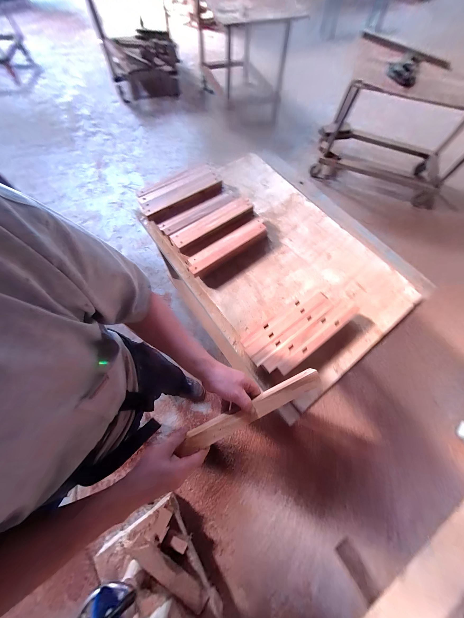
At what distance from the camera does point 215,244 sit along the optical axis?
2.228 feet

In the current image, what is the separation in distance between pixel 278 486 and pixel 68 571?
1052 mm

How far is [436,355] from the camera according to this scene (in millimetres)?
1319

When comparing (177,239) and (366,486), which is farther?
(366,486)

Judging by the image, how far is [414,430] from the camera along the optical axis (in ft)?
4.196

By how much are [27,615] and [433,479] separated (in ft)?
6.735

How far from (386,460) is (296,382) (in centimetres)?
150.7

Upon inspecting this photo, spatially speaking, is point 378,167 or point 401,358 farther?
point 378,167

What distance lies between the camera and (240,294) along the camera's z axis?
69.6 cm

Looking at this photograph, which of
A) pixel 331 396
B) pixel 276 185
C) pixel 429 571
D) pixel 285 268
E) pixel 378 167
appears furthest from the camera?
pixel 378 167

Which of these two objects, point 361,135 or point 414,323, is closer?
point 414,323

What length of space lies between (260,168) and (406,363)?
1585 mm

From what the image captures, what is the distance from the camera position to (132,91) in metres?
1.881

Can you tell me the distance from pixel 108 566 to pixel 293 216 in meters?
1.700

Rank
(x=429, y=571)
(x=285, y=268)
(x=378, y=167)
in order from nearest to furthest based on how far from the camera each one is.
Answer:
(x=429, y=571), (x=285, y=268), (x=378, y=167)

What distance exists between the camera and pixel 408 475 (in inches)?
47.10

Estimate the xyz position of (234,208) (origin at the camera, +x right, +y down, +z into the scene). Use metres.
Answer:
(0.009, -0.360, 0.701)

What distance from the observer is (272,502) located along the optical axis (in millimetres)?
1033

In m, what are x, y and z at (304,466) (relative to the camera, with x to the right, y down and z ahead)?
(0.387, 0.842, 1.047)

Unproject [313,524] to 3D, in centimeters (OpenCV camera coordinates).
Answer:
(40.5, 106.8, 97.0)

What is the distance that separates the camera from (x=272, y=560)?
3.092 feet

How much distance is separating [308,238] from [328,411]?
3.362 ft

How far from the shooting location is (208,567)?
923mm
